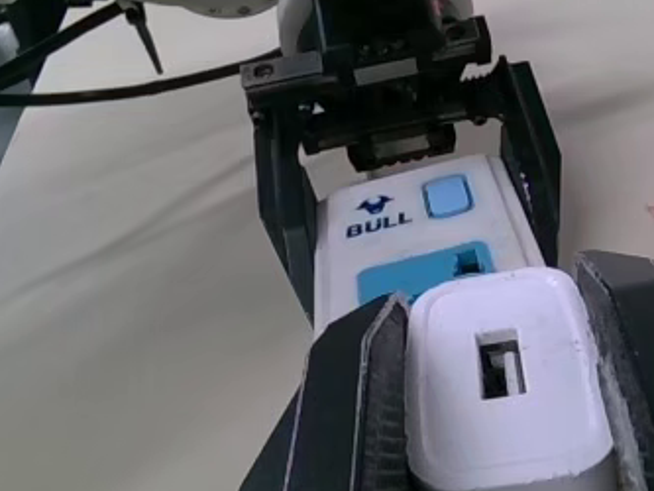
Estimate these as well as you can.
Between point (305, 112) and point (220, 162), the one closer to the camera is point (305, 112).
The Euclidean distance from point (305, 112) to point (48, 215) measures 157 millimeters.
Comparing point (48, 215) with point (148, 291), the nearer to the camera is point (148, 291).
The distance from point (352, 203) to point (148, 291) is 96 millimeters.
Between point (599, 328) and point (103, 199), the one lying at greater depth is point (103, 199).
